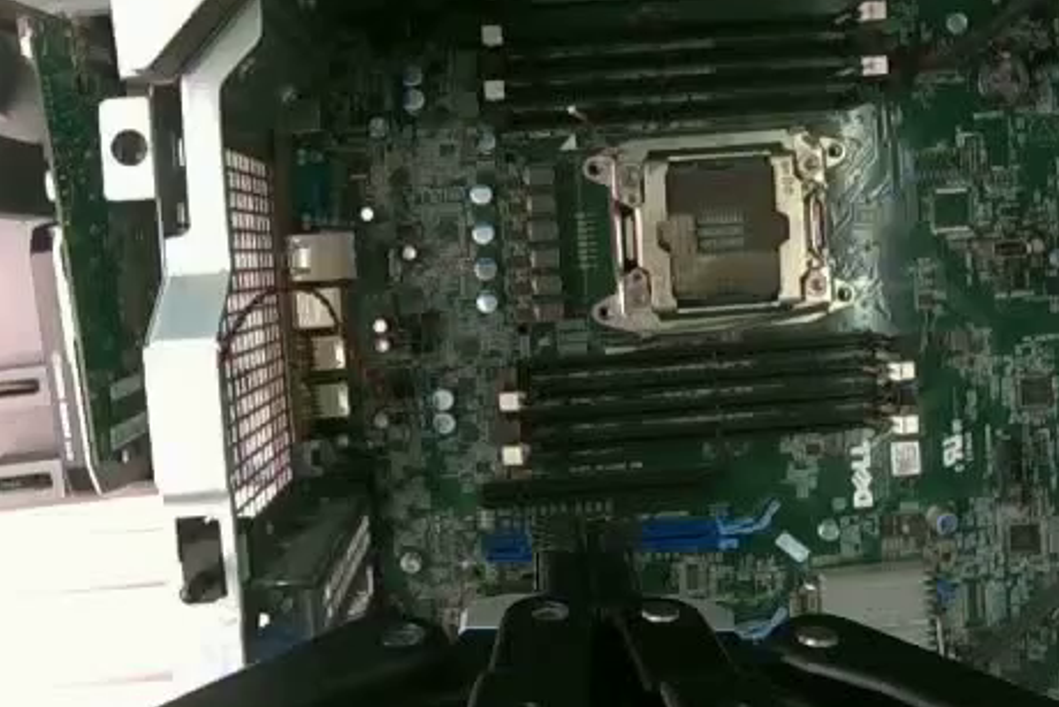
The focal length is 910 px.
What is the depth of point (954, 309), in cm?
35.6
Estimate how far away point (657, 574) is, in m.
0.356
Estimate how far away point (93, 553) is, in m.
0.372
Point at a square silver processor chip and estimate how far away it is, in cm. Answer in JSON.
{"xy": [719, 213], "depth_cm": 35.1}
